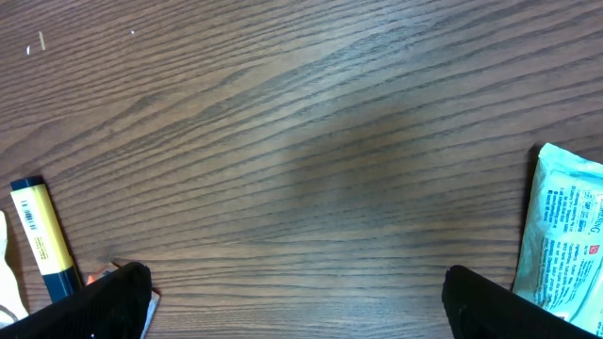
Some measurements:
Splitting the photo down the middle, which half would be safe to throw away if the teal wipes pack is needed, right or left?
Answer:
Left
Would someone who claims the teal wipes pack lies right of the image centre be mistaken?
Answer:
No
